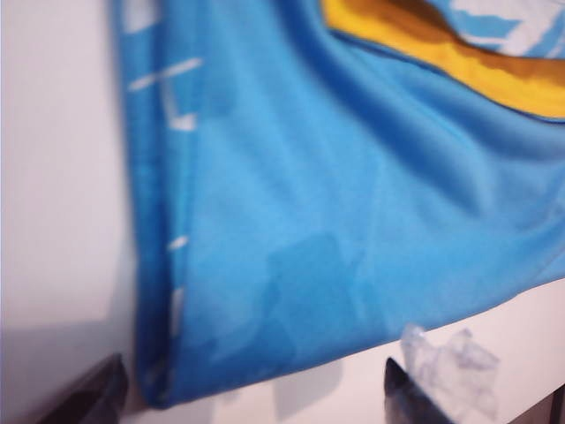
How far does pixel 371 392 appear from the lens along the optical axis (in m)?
0.169

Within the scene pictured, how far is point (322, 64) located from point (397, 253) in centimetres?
8.2

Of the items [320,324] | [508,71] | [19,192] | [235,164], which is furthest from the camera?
[508,71]

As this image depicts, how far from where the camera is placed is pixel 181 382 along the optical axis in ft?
0.370

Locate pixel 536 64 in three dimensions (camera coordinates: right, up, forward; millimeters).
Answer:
(118, 71, 192)

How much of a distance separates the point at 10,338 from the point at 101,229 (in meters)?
0.031

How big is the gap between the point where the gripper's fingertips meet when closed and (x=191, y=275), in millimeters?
31

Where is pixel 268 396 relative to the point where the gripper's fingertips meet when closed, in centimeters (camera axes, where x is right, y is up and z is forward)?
(0.2, -2.4, 4.2)

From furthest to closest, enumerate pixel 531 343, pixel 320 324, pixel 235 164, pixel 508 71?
pixel 531 343, pixel 508 71, pixel 320 324, pixel 235 164

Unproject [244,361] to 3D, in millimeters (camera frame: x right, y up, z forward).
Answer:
(-14, -45, 123)

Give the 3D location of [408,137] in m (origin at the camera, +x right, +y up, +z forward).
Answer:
(0.043, 0.028, 0.148)

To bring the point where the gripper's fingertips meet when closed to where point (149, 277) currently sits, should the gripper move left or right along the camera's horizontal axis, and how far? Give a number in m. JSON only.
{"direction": "left", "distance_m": 0.027}

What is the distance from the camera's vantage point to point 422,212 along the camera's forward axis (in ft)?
0.546

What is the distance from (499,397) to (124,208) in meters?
0.246

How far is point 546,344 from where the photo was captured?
0.879ft

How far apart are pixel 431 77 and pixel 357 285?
83 mm

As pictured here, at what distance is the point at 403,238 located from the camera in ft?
0.533

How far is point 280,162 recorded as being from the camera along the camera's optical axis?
0.389ft

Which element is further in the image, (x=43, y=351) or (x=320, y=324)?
(x=320, y=324)

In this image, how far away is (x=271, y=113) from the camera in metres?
0.113

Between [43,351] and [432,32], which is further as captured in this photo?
[432,32]

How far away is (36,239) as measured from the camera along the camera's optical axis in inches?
3.56

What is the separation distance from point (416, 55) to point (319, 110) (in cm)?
4.8

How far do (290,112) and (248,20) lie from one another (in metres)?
0.027

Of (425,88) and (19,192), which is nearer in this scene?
(19,192)

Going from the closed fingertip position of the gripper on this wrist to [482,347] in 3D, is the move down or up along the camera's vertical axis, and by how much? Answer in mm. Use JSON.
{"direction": "down", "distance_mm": 34}

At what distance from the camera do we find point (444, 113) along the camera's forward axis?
0.525ft
